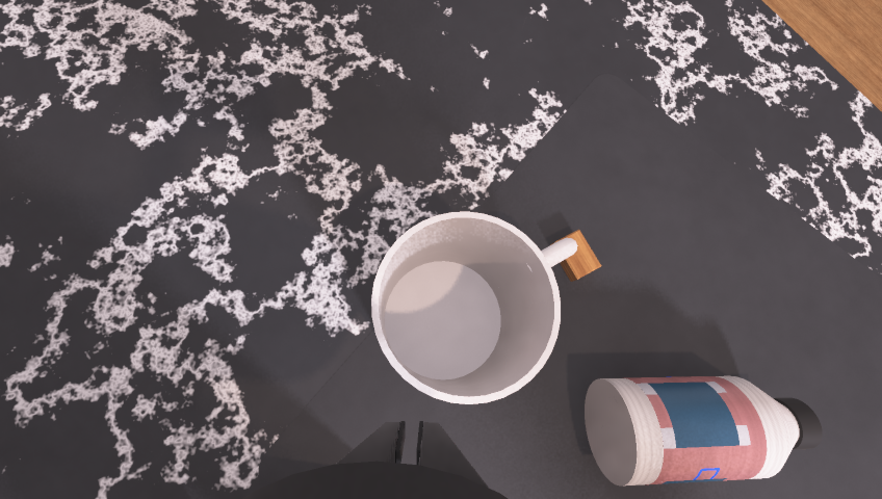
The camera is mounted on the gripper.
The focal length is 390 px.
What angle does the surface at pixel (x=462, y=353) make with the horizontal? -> ~0 deg
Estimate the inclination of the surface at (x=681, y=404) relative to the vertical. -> ~56 deg
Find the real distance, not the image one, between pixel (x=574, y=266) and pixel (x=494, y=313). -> ~66 mm
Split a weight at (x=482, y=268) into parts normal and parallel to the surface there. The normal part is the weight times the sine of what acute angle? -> ~0 deg
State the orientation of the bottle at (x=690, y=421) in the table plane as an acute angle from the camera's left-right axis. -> ~1 deg
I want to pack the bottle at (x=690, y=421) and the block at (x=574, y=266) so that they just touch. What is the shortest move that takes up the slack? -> ~67 mm
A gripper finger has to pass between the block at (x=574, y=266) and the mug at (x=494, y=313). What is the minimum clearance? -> ~29 mm
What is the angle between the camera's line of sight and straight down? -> ~16 deg
